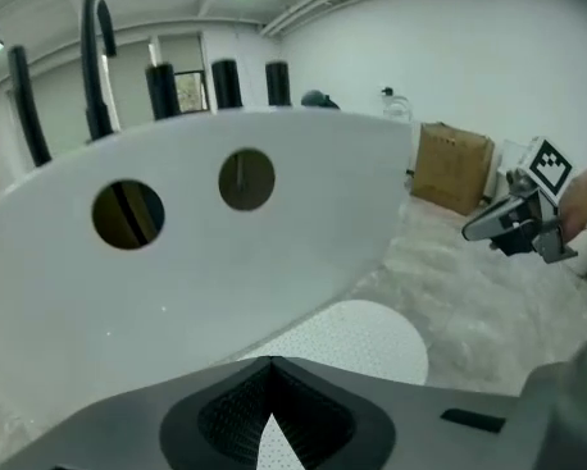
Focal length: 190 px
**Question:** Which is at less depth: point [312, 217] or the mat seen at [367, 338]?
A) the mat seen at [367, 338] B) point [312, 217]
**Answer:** B

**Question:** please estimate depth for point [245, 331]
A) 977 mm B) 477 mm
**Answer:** B

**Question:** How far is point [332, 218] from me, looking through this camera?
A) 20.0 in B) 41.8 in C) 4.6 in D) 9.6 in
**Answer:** A

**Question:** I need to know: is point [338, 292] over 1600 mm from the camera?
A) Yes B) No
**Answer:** B

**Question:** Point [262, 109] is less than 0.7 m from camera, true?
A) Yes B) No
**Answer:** A

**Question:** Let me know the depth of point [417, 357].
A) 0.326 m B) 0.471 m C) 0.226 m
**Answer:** B

